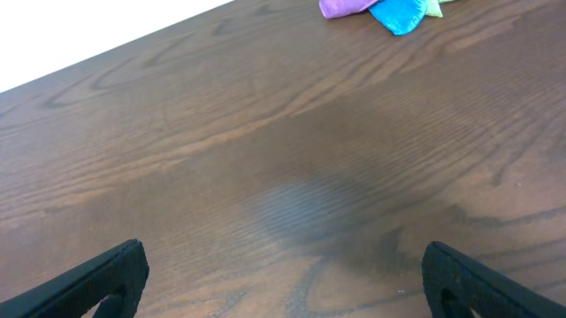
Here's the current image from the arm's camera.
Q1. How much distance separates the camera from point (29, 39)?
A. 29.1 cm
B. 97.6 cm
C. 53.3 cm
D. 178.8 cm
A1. C

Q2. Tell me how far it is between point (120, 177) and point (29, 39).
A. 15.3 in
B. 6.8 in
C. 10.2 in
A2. A

